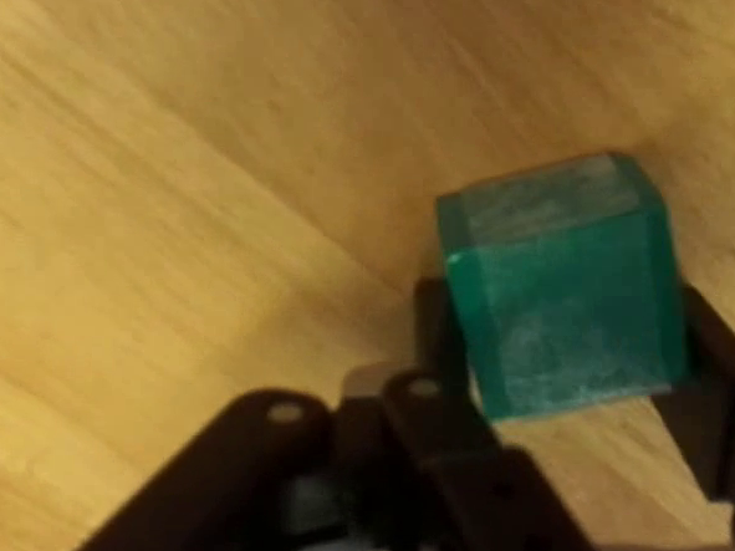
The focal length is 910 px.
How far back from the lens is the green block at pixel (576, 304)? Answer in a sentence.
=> In camera coordinates, the green block at pixel (576, 304) has a depth of 13.9 centimeters.
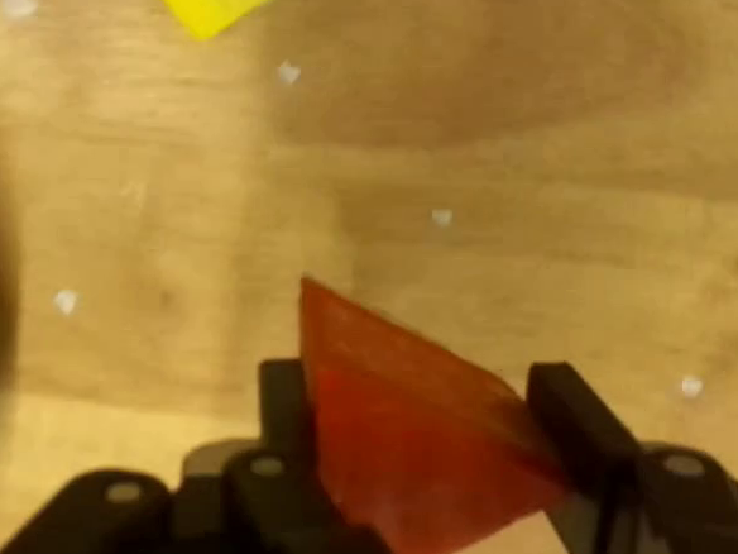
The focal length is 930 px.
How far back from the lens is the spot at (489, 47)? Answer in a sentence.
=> In camera coordinates, the spot at (489, 47) has a depth of 22.5 centimeters.
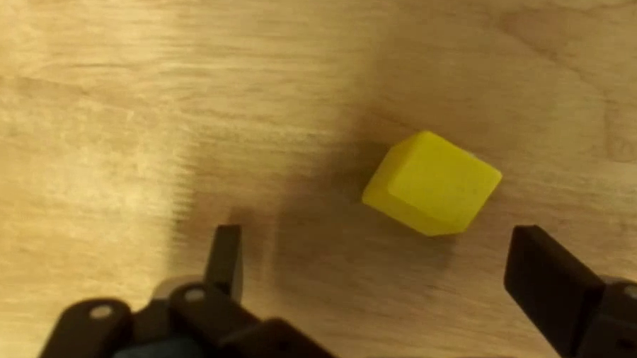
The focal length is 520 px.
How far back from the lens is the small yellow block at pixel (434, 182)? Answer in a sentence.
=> In camera coordinates, the small yellow block at pixel (434, 182) has a depth of 14.5 centimeters.
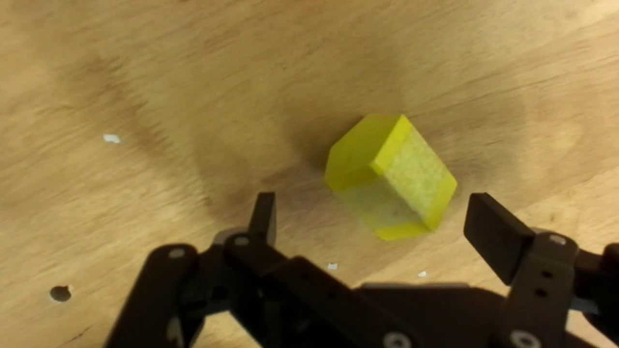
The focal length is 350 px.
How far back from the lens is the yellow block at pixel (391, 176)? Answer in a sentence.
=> In camera coordinates, the yellow block at pixel (391, 176) has a depth of 13.0 centimeters.
